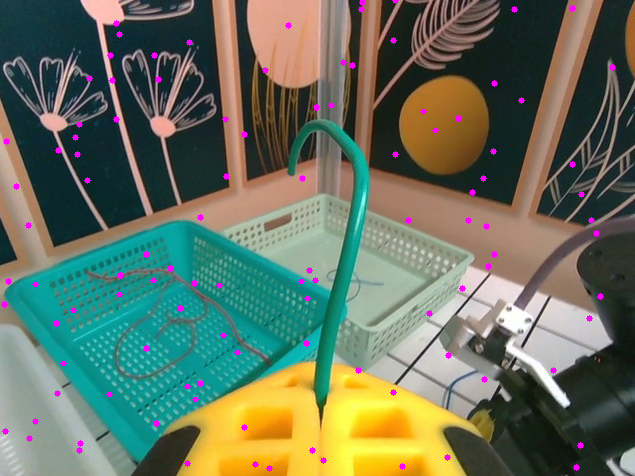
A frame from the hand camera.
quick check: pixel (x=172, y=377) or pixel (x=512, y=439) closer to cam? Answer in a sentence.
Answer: It's pixel (x=512, y=439).
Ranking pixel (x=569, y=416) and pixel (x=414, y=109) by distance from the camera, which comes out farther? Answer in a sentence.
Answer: Pixel (x=414, y=109), it's more distant.
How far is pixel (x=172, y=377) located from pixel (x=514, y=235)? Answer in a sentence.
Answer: I'd say 24.2 inches.
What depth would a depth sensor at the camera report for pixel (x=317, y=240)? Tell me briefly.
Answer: Depth: 31.2 inches.
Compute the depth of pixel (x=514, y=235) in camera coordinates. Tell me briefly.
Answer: Roughly 28.1 inches from the viewpoint.
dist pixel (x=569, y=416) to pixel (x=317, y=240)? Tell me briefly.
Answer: About 23.1 inches apart.
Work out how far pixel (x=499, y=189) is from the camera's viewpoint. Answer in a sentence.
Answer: I'd say 27.7 inches.
